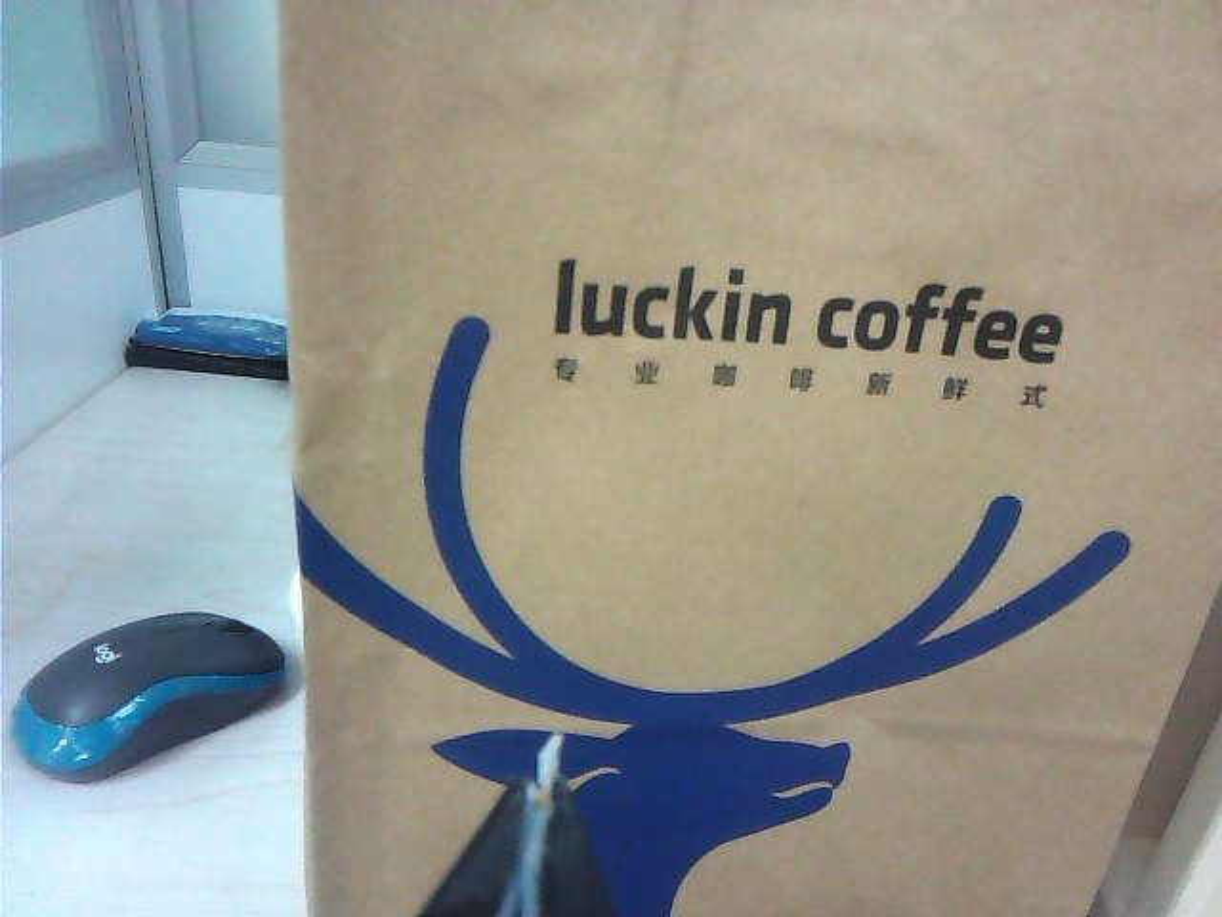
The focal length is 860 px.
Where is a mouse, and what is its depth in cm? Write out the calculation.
Pixel: (146, 686)
Opposite edges: (118, 627), (171, 745)
Span in the image = sqrt((171 - 118)**2 + (745 - 627)**2) = 129 px
Real span ~ 5.0 cm
Distance from the camera = focal length * real span / span in the image = 860 * 5.0 / 129 = 33.3 cm
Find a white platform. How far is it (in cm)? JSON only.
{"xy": [149, 505], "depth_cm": 48.6}
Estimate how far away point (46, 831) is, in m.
0.293
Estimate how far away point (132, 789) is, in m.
0.314
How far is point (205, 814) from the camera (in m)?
0.308
